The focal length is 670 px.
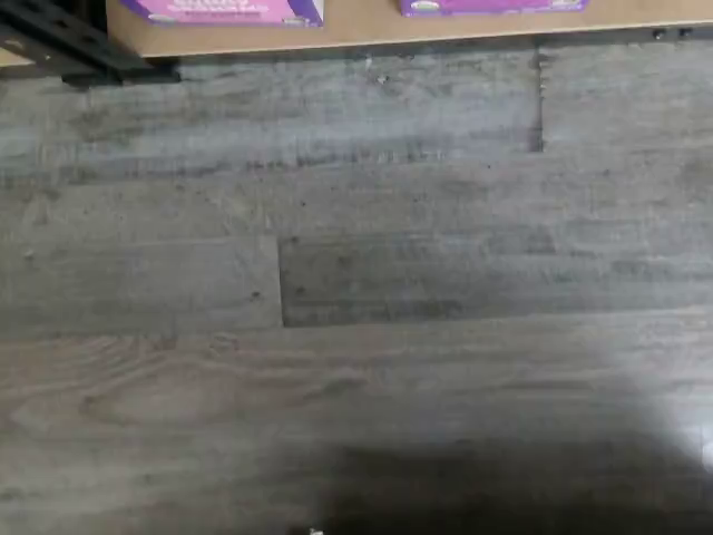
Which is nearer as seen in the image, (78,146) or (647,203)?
(647,203)

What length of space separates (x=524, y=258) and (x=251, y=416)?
0.950 feet

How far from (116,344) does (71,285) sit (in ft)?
0.229

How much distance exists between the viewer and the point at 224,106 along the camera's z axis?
2.020 ft

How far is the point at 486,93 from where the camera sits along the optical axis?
1.945 ft

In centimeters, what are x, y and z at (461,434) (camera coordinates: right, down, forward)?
(8.7, 14.0, 61.0)

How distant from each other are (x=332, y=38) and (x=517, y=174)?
0.197m

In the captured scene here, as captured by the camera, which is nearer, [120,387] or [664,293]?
[664,293]

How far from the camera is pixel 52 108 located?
632 millimetres

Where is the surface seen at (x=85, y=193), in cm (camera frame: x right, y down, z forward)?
(-26.3, -8.1, 63.2)

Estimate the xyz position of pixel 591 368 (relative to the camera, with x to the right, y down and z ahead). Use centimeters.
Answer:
(19.9, 7.8, 59.6)

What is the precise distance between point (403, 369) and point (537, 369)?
11.9 centimetres

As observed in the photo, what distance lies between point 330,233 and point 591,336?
24.9 centimetres

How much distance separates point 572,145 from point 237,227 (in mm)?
308

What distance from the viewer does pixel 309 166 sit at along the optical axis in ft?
2.002

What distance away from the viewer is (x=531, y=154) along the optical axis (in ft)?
1.940

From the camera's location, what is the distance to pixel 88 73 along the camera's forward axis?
59.1 centimetres

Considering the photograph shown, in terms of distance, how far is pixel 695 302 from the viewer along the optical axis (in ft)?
1.919

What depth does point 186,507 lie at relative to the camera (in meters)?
0.639

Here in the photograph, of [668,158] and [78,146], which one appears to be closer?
[668,158]

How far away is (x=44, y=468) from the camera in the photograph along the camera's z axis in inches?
25.61
